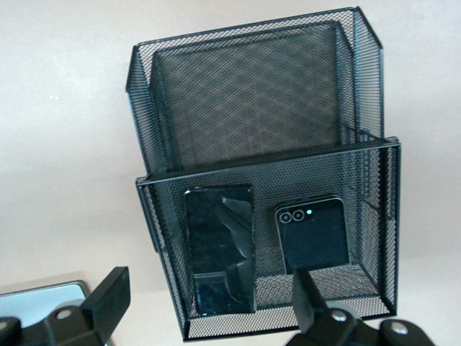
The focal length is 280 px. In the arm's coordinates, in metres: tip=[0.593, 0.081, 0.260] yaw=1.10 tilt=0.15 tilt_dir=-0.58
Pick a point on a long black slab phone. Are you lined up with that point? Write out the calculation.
Long black slab phone: pixel (220, 249)
Going straight down, the gripper lands at: (222, 199)
Gap right in the picture ≈ -0.003 m
Gap up in the picture ≈ -0.056 m
Picture right, in the arm's axes = (cos(yaw), sin(yaw)) = (cos(1.10), sin(1.10)) = (0.454, 0.891)
Picture up, in the arm's axes = (-sin(yaw), cos(yaw)) = (-0.891, 0.454)
Move = gap right × picture right + gap up × picture up = -0.003 × (0.454, 0.891) + (-0.056) × (-0.891, 0.454) = (0.049, -0.028) m
Target = tip + move = (0.593, 0.081) + (0.049, -0.028) = (0.642, 0.053) m
Length of the move = √(0.049² + (-0.028)²) = 0.056 m
Lined up (within 0.02 m)? 0.056 ≥ 0.02, so no
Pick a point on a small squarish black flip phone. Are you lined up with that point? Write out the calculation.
Small squarish black flip phone: pixel (315, 232)
Going straight down, the gripper lands at: (222, 199)
Gap right in the picture ≈ 0.097 m
Gap up in the picture ≈ -0.036 m
Picture right, in the arm's axes = (cos(yaw), sin(yaw)) = (cos(1.10), sin(1.10)) = (0.454, 0.891)
Picture up, in the arm's axes = (-sin(yaw), cos(yaw)) = (-0.891, 0.454)
Move = gap right × picture right + gap up × picture up = 0.097 × (0.454, 0.891) + (-0.036) × (-0.891, 0.454) = (0.076, 0.070) m
Target = tip + move = (0.593, 0.081) + (0.076, 0.070) = (0.669, 0.151) m
Length of the move = √(0.076² + 0.070²) = 0.103 m
Lined up (within 0.02 m)? 0.103 ≥ 0.02, so no
